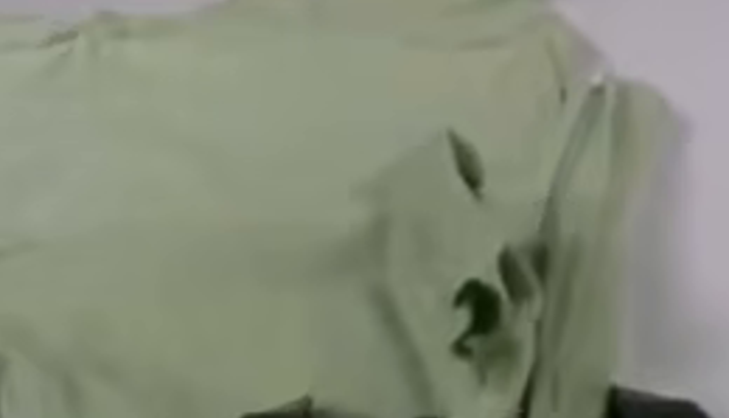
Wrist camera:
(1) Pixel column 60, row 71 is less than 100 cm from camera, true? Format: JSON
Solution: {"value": true}
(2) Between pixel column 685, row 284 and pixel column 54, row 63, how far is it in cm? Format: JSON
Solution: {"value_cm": 35.2}
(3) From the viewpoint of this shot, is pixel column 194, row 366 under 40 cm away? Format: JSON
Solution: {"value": true}
